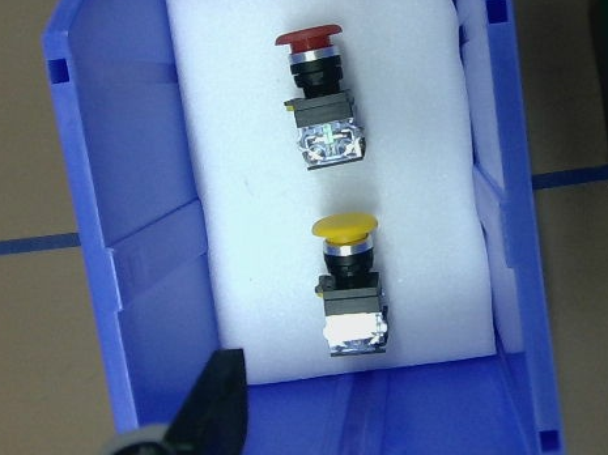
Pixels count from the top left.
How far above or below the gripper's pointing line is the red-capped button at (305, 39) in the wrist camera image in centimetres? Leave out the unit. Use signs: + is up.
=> 9.4
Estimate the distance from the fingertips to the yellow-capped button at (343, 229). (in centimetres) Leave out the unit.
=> 19.0
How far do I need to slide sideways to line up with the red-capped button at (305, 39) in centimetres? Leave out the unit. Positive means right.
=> -6.0
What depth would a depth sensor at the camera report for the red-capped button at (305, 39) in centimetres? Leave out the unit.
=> 33.3
